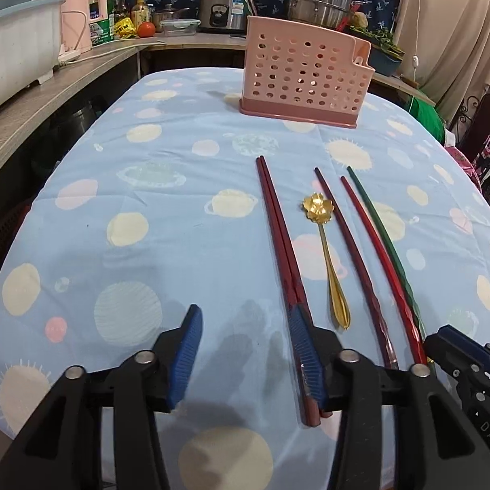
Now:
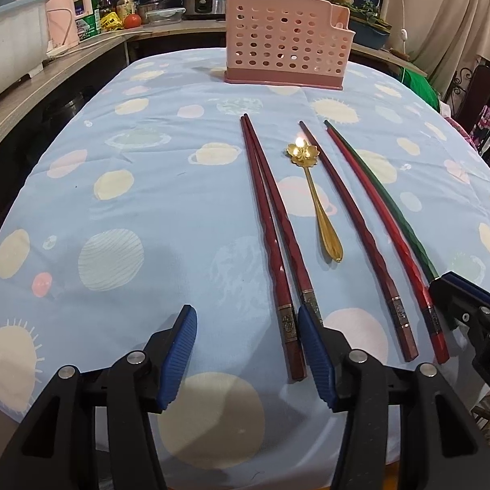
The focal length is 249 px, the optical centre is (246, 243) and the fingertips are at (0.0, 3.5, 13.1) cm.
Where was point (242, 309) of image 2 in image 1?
[257, 371]
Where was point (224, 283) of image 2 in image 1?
[240, 346]
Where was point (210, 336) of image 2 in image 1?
[224, 390]
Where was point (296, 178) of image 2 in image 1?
[310, 236]
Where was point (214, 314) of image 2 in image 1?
[230, 373]
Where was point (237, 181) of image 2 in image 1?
[253, 237]
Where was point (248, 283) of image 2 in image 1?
[263, 346]
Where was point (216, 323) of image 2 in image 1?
[231, 380]
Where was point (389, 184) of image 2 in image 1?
[397, 240]
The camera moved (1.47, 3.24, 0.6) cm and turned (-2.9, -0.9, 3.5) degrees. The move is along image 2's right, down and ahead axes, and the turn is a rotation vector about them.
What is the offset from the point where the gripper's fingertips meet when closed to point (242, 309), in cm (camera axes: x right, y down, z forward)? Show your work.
In image 1: (257, 371)
Lens distortion: too large to triangulate
Depth by eye ≈ 12.9 cm
Right of the camera = (x - centre x) · depth / focal length = (242 - 246) · 12.9 / 249 = -0.2 cm
Down from the camera = (y - centre y) · depth / focal length = (309 - 243) · 12.9 / 249 = 3.4 cm
Offset = (right, down, depth) - fingertips = (-0.2, 3.4, 12.9) - (0.0, 3.5, 13.1) = (-0.2, -0.1, -0.2) cm
If I closed now, would that point be between the fingertips? yes
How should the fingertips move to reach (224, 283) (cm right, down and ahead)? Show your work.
In image 1: (240, 346)
Lens distortion: too large to triangulate
Depth by eye ≈ 13.7 cm
Right of the camera = (x - centre x) · depth / focal length = (224 - 246) · 13.7 / 249 = -1.2 cm
Down from the camera = (y - centre y) · depth / focal length = (283 - 243) · 13.7 / 249 = 2.2 cm
Offset = (right, down, depth) - fingertips = (-1.2, 2.2, 13.7) - (0.0, 3.5, 13.1) = (-1.2, -1.3, 0.6) cm
If I closed now, would that point be between the fingertips? maybe
